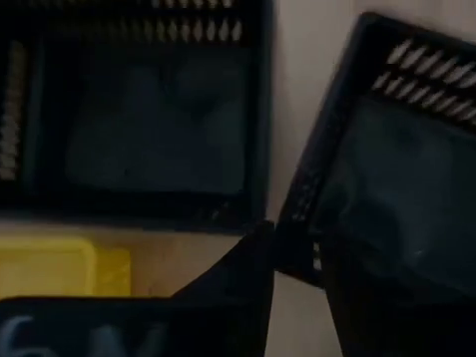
The black basket at column 114, row 126 sits on which side of the fingers, left or right? left
The yellow basket at column 5, row 267 sits on which side of the fingers, left or right? left
How far away along the pointing direction is the black basket at column 114, row 126 from the gripper fingertips, in cm? Just the number. 9.8
What's the range from the camera to the yellow basket at column 5, row 267, in cm? Just the number. 19.0
Self-check: in my camera frame, up or down to aim at the yellow basket at column 5, row 267? down
On the wrist camera, does the arm need to shift up or down to be pointed dead at the black basket at column 114, row 126? up
